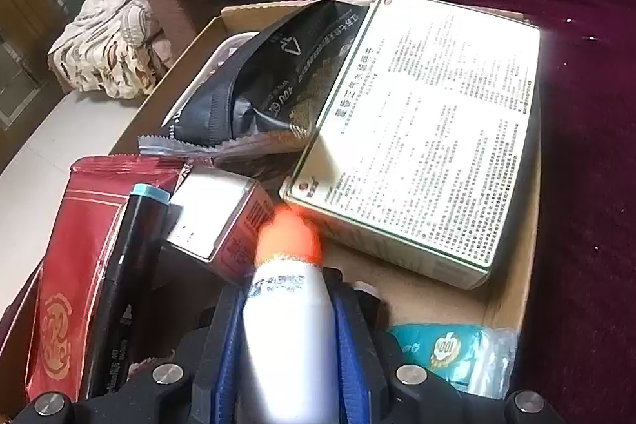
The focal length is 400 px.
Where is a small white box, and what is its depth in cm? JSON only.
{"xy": [219, 208], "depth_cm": 13.7}
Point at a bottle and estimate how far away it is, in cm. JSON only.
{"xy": [288, 354], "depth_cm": 9.5}
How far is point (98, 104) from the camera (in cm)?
222.6
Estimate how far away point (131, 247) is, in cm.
13.1
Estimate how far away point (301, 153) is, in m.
0.14
